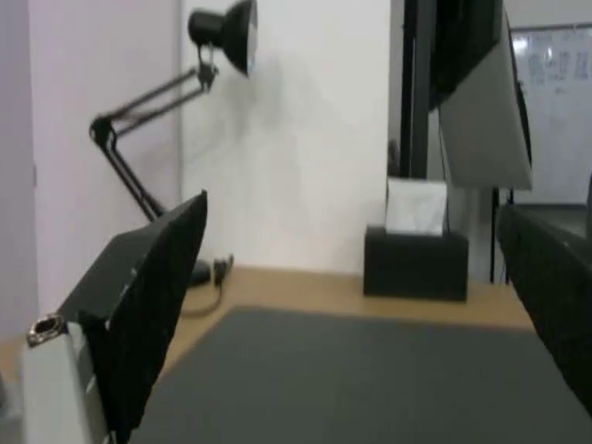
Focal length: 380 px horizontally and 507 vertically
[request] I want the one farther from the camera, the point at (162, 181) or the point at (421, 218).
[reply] the point at (162, 181)
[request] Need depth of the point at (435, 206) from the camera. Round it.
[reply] 77 centimeters
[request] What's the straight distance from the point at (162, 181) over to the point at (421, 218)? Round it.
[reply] 64 centimeters
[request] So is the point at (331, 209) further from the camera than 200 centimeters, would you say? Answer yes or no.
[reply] no
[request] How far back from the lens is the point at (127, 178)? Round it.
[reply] 81 centimeters
